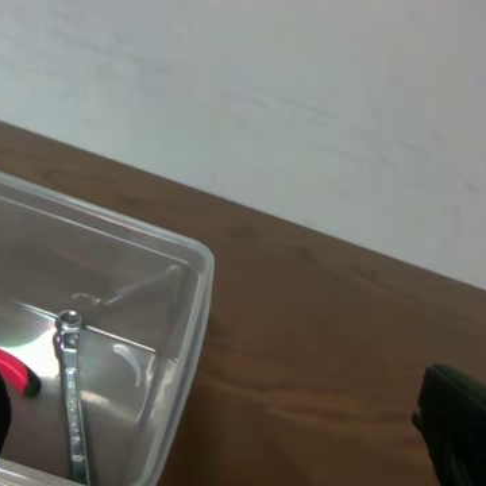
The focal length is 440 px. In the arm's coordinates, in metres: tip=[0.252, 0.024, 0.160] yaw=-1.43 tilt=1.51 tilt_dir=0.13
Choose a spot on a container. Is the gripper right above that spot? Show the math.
Container: pixel (42, 255)
Where the gripper would land: below the image
Gap right in the image: about -0.094 m
Gap up in the image: about 0.205 m
Image right, in the arm's axes = (cos(yaw), sin(yaw)) = (cos(-1.43), sin(-1.43)) = (0.140, -0.990)
Image up, in the arm's axes = (-sin(yaw), cos(yaw)) = (0.990, 0.140)
Move = gap right * image right + gap up * image up = -0.094 * (0.140, -0.990) + 0.205 * (0.990, 0.140) = (0.190, 0.122) m
Goal = tip + move = (0.252, 0.024) + (0.190, 0.122) = (0.442, 0.146) m
Length of the move = sqrt(0.190^2 + 0.122^2) = 0.226 m
Lined up (within 0.02 m)? 0.226 >= 0.02, so no
